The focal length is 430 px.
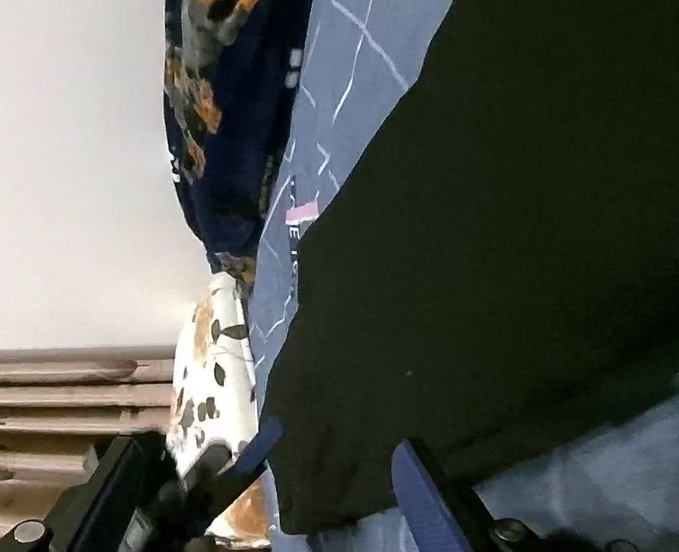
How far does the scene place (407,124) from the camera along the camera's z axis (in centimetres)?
20.9

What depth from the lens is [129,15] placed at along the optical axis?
1.643 feet

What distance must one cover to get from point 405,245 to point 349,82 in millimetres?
167

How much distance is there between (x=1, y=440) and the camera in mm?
956

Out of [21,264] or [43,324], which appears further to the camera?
[43,324]

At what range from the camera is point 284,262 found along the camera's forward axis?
0.549 meters

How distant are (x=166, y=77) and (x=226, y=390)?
0.594m

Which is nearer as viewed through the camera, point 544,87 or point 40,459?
point 544,87

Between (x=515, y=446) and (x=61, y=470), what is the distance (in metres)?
1.301

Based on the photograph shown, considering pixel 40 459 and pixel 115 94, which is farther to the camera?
pixel 40 459

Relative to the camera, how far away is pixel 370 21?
266 millimetres

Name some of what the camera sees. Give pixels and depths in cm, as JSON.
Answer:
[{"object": "pants", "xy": [582, 192], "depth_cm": 10.6}, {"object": "floral pillow", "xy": [212, 381], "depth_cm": 86.1}]

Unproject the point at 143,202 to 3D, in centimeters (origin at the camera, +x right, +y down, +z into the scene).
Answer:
(-39.4, -16.0, 81.4)

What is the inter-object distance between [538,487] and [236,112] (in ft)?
1.601

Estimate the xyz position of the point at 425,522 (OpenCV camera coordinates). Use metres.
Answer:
(0.023, 0.058, 0.091)

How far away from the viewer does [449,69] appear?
6.58 inches

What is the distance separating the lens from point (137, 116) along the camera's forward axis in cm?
65.3

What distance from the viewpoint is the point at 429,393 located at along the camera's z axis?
0.187 meters
